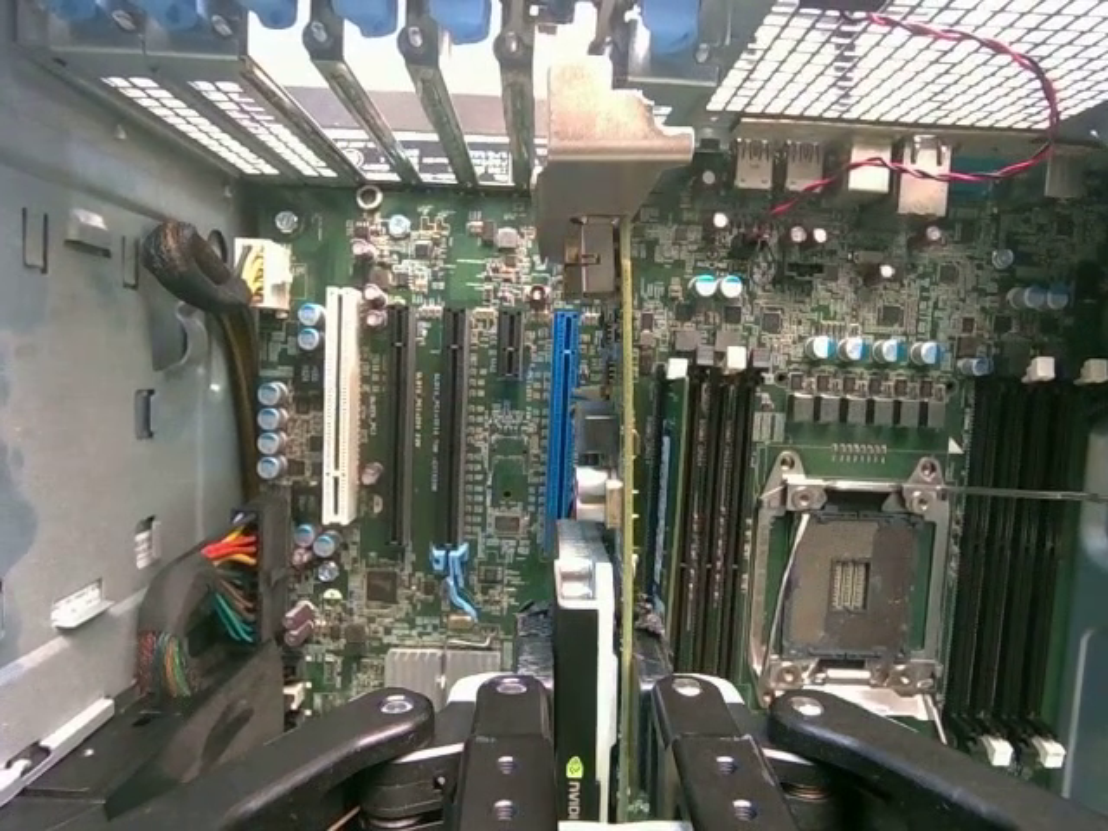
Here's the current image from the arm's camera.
width of the square silver processor socket in scene:
49 mm
the green motherboard distance from viewpoint:
262 mm
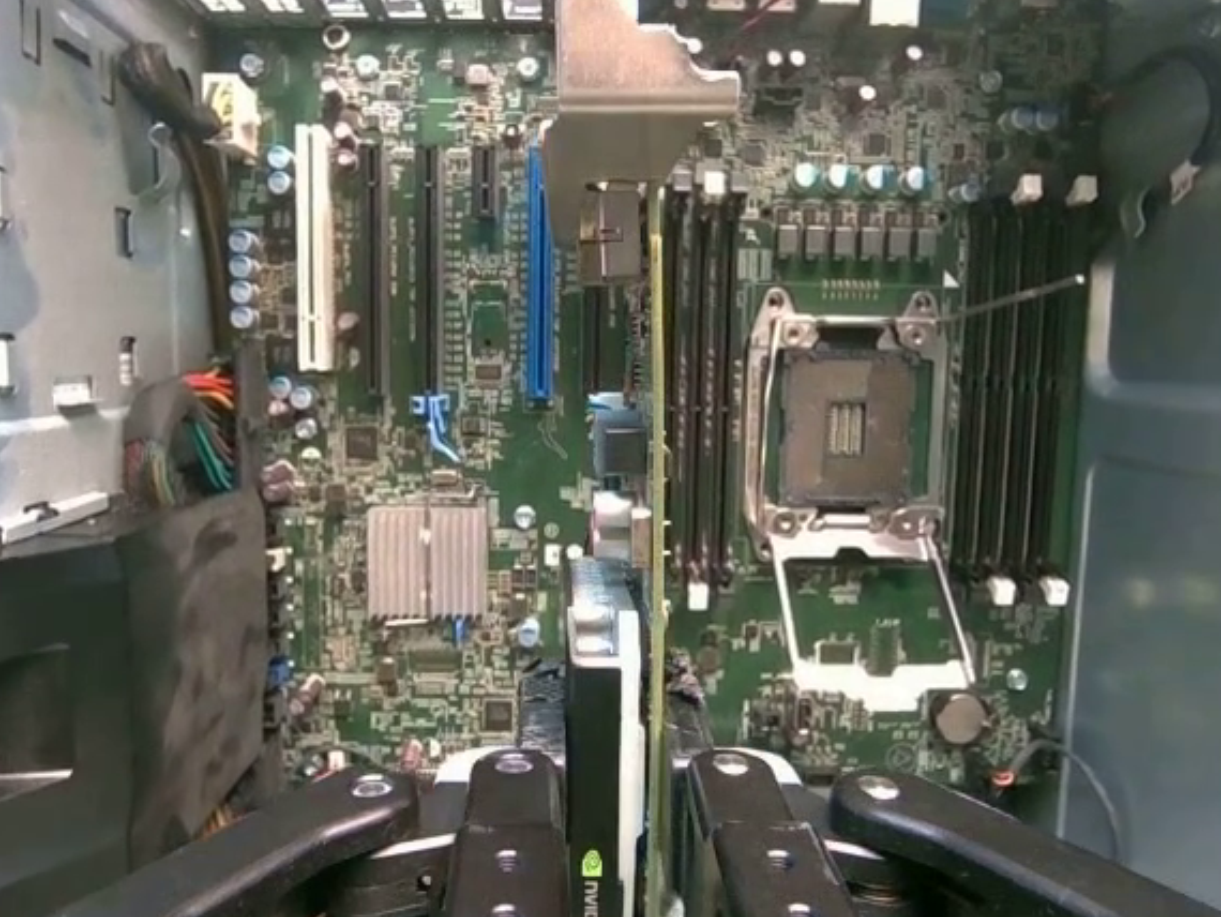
width of the bare processor socket in scene:
49 mm
the heatsink distance from viewpoint:
317 mm
